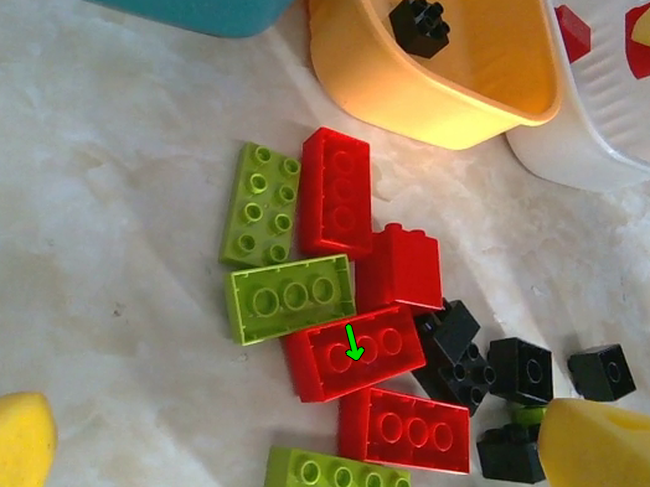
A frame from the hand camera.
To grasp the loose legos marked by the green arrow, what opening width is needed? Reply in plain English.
The real-world width of the loose legos marked by the green arrow is close to 31 mm.
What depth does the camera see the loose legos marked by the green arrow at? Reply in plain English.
The loose legos marked by the green arrow is at a depth of 223 mm.
